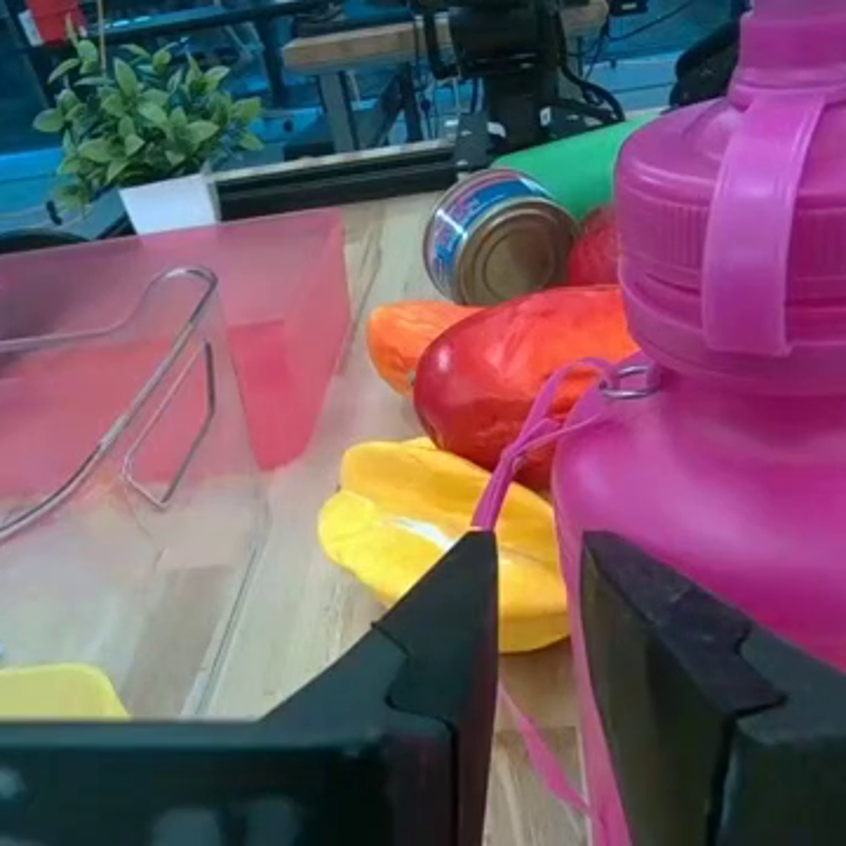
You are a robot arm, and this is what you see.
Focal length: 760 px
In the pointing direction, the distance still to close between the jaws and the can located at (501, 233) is 0.323 meters.
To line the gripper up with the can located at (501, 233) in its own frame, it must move 0.015 meters up.
